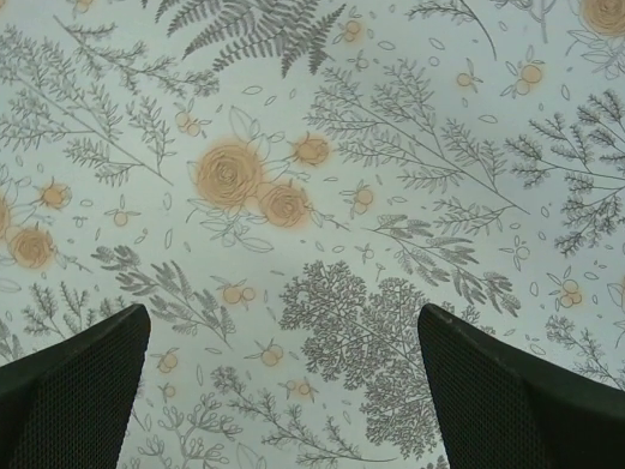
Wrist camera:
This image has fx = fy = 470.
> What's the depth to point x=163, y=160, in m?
approx. 0.306 meters
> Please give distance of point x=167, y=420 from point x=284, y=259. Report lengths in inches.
approx. 5.2 inches
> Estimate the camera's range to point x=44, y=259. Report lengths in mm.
approx. 304 millimeters
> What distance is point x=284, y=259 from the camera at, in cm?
approx. 30.4 centimeters
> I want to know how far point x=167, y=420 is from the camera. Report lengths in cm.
approx. 30.1 centimeters
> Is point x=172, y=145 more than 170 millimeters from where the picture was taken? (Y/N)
Y
